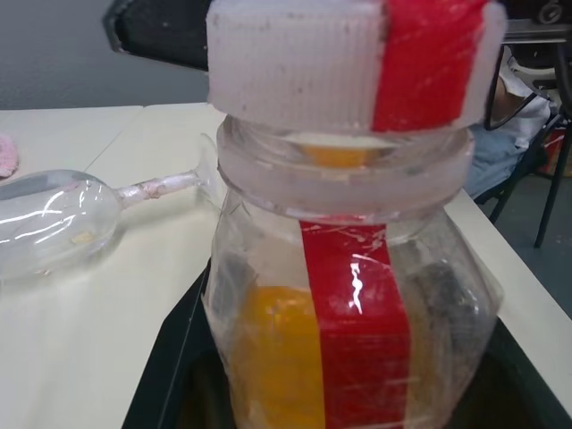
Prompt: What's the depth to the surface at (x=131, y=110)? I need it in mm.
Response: Around 579 mm.

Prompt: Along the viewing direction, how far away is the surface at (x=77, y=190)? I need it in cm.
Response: Around 25.3 cm.

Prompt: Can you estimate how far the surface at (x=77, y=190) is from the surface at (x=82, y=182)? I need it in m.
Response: Around 0.007 m.

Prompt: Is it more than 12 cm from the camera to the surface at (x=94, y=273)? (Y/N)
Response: Y.

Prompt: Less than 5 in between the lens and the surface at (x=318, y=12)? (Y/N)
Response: Y.

